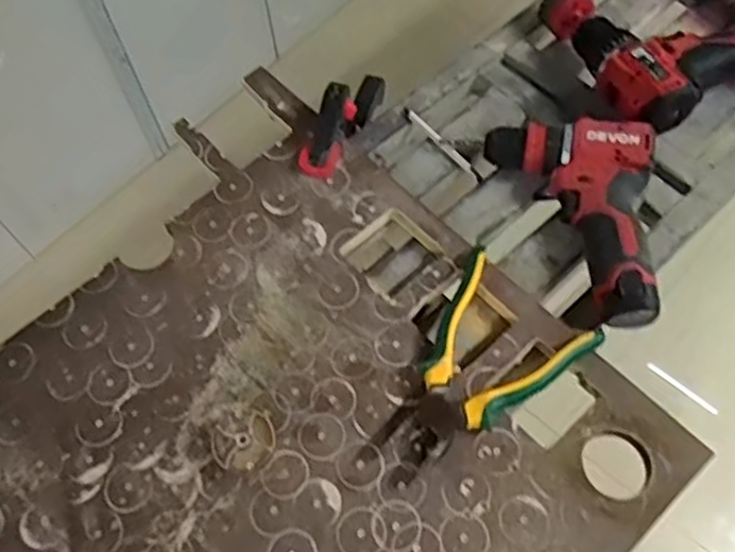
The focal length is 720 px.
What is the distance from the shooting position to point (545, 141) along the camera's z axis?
65.4cm

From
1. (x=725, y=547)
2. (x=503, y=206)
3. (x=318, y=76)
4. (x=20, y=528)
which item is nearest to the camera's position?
(x=20, y=528)

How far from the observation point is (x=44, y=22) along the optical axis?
4.791 ft

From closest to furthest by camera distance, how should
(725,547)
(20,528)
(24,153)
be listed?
1. (20,528)
2. (725,547)
3. (24,153)

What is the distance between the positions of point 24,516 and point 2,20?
1.211m

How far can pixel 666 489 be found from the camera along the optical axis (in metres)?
0.525

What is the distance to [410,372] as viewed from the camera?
1.892ft

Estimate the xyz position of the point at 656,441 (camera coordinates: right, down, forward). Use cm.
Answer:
(21.8, 12.4, 54.4)

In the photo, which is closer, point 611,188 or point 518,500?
point 518,500

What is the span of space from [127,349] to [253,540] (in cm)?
18.7

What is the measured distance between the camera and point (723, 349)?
1633 mm

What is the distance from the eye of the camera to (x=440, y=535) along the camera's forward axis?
20.44 inches

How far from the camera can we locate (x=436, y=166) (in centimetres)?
68.9

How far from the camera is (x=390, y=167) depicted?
0.716 meters

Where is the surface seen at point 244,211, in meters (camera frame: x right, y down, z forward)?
(-0.110, -0.058, 0.650)

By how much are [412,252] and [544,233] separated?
0.121 meters

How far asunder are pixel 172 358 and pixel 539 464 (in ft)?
0.980

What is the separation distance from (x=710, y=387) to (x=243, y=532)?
1.379 meters

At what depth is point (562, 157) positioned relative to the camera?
646mm

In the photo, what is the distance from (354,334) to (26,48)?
1.215 meters

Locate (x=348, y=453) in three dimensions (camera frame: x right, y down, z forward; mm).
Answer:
(-14, 135, 548)

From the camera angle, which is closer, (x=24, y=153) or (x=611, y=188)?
(x=611, y=188)

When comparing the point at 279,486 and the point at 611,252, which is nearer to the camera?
the point at 279,486
